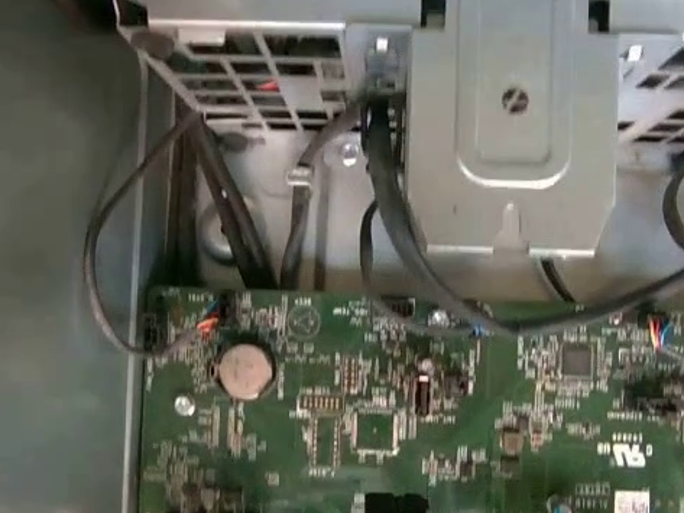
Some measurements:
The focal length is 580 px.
Prompt: Depth to pixel 172,250, please. I need it in cm. A rough figure will do. Just the number.
Response: 23

Prompt: how far apart pixel 161,334 and pixel 172,250
I need it in cm. A rough figure will do. Just the number.
Response: 4

Prompt: Which object lies further away from the lens, pixel 381,435 or pixel 45,198?
Response: pixel 381,435

Prompt: What is the distance between pixel 45,198 and pixel 396,489, measured point to point in cm? A rough figure will do. Just the number.
Response: 15

Prompt: Please report the distance between the lens and pixel 161,334. I need it in cm. A rough figure will do. Just the number.
Response: 22

Prompt: Estimate the distance from the camera to pixel 580,88. I need it in cm. A rough figure will do. Just the number.
Response: 13

Prompt: Report the depth value at pixel 396,489. I need it in cm. A rough figure will do. Just the number.
Response: 21

Prompt: Straight-line distance, pixel 381,435 to pixel 193,165 in cm? A rough figure will do. Just the number.
Response: 13

